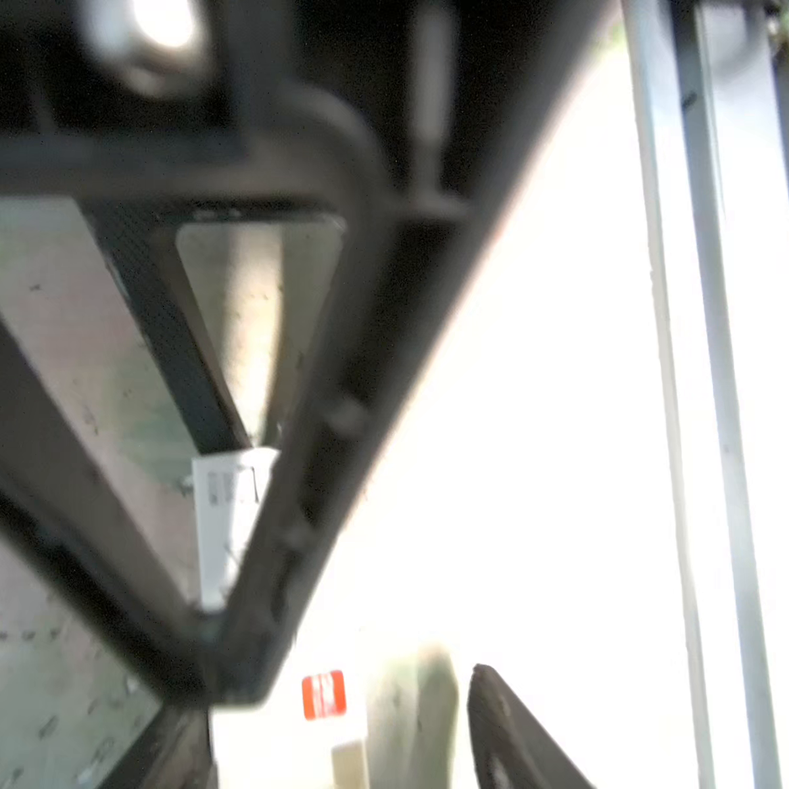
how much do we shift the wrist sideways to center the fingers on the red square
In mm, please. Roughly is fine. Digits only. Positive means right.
-2

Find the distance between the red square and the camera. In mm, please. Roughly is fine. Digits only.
100

